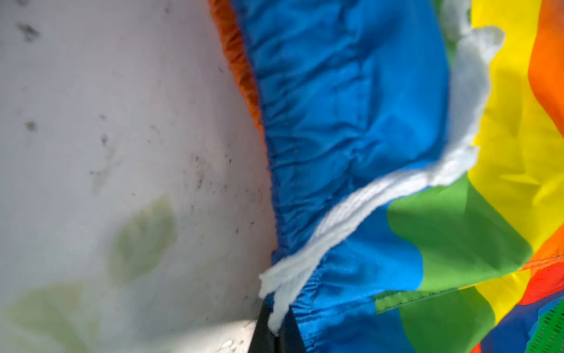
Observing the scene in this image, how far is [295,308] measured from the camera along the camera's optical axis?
0.099 meters

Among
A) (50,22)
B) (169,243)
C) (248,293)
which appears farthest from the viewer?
(248,293)

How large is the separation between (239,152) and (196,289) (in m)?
0.052

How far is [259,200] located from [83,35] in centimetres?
6.5

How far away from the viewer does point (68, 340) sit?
6.3 centimetres

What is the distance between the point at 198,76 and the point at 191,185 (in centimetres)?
3.2

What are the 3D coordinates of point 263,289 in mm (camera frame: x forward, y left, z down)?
(89, 5, 42)

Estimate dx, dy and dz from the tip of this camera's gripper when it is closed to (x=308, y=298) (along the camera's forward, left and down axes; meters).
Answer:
(0.006, -0.018, 0.001)

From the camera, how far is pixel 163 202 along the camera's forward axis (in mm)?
65

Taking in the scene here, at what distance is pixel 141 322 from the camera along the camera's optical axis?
7.2 cm

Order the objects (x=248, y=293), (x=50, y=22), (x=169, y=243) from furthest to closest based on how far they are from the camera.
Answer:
(x=248, y=293), (x=169, y=243), (x=50, y=22)

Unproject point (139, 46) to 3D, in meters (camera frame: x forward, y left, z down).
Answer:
(0.053, 0.036, -0.036)

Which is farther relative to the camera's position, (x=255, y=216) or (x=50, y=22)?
(x=255, y=216)

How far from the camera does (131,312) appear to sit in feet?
0.228

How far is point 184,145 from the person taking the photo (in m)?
0.064

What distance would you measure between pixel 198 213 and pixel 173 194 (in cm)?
1.0

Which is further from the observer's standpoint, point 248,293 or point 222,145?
point 248,293

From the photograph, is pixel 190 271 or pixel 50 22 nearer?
pixel 50 22

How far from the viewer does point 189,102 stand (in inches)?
2.40

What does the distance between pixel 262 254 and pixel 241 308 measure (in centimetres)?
2.5

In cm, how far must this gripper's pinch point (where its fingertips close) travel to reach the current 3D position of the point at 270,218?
4.1

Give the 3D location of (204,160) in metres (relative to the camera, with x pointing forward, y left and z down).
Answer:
(0.067, 0.024, -0.009)

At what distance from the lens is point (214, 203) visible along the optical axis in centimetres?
7.3

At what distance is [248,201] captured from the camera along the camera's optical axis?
7.8cm

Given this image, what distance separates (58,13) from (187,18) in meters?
0.028
